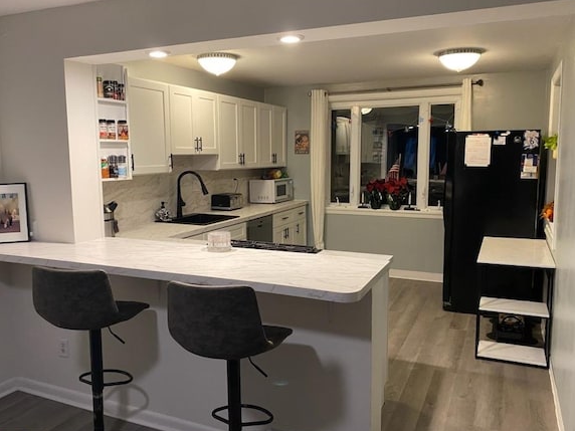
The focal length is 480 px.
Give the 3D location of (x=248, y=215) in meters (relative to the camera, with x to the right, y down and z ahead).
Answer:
(-0.38, 0.00, 4.80)

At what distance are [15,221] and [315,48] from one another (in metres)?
2.46

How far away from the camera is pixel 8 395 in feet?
10.0

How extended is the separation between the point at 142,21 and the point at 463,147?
305 centimetres

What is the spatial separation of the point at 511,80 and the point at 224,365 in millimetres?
4219

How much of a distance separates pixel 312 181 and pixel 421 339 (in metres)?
2.58

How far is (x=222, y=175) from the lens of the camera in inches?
213

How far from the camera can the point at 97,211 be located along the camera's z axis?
120 inches

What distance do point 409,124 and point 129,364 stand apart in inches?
164

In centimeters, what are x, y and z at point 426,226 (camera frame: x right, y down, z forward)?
(159, 13, 553)

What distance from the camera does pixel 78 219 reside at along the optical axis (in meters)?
2.92

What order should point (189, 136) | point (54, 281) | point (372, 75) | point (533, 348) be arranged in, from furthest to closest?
point (372, 75) > point (189, 136) > point (533, 348) > point (54, 281)

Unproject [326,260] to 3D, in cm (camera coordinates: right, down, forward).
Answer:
(19, 22, 239)

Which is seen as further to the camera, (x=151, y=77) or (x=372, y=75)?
(x=372, y=75)

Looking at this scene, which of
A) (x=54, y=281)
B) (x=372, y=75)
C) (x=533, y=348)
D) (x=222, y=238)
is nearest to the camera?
(x=54, y=281)

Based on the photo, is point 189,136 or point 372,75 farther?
point 372,75

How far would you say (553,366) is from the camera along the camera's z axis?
3146 millimetres

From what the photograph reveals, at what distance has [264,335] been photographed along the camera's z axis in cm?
184

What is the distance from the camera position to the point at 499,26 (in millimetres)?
3201

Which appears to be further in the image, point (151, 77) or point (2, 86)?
point (151, 77)

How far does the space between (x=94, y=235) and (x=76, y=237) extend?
6.0 inches

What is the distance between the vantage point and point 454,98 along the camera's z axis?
17.3ft

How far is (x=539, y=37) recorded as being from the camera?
11.5 feet
